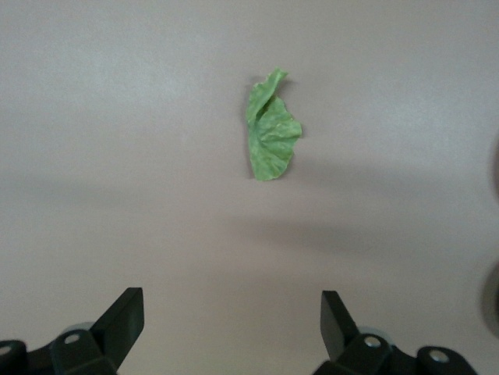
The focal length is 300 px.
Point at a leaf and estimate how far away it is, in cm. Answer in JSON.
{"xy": [274, 132], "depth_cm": 39.7}
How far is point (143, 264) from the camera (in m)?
0.449
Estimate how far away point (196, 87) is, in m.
0.395
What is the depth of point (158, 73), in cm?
38.9
